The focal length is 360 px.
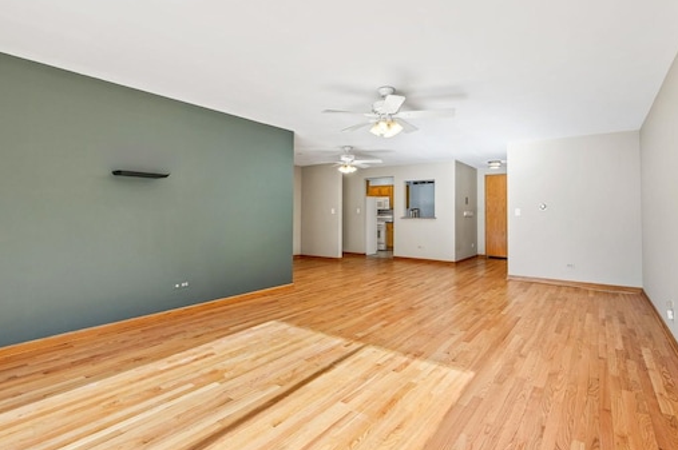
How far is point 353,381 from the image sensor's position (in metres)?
2.49

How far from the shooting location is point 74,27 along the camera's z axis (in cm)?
263

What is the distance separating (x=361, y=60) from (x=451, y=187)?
5854 millimetres

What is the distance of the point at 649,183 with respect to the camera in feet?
15.1

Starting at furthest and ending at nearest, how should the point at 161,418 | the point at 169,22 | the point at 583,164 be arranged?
the point at 583,164 → the point at 169,22 → the point at 161,418

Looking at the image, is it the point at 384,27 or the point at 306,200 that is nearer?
the point at 384,27

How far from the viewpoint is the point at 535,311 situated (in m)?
4.39

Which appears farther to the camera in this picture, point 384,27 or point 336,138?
point 336,138

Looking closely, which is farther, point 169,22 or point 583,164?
point 583,164

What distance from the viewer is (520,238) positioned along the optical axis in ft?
21.1

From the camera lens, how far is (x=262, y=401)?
2220mm

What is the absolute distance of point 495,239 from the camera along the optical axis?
9.76 meters

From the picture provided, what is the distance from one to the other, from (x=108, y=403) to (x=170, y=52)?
8.98 ft

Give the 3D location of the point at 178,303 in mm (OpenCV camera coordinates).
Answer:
(-1950, 958, 4262)

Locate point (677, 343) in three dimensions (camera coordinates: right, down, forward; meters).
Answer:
(2.88, 1.02, 3.09)

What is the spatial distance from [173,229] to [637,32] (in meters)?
4.73

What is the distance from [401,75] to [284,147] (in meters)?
2.67

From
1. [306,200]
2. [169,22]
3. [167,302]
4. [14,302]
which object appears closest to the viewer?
[169,22]

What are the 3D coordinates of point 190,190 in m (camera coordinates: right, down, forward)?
(-1.87, -0.44, 4.43)

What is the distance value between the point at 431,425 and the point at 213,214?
3.69 metres

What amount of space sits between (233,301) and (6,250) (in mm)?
2452

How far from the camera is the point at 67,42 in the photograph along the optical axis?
9.34 feet

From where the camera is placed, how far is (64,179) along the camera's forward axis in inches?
133
